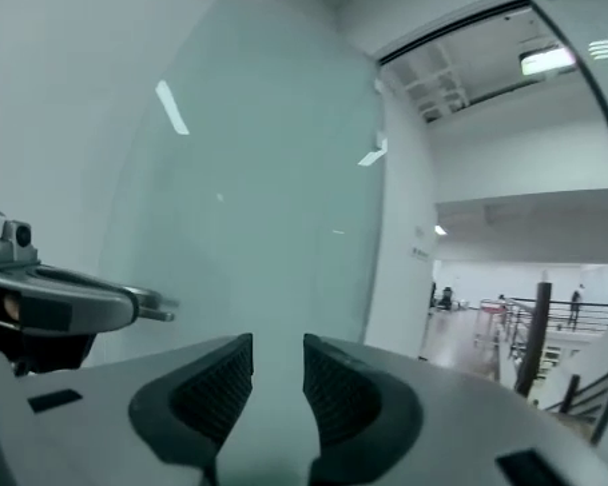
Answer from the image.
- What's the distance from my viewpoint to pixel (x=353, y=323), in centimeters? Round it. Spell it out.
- seventy-nine centimetres
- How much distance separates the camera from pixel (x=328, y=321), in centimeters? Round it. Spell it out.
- eighty-eight centimetres
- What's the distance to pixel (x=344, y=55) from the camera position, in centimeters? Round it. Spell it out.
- one hundred five centimetres
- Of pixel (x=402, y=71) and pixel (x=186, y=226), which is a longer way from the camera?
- pixel (x=402, y=71)
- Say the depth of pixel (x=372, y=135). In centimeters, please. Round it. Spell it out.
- eighty-seven centimetres
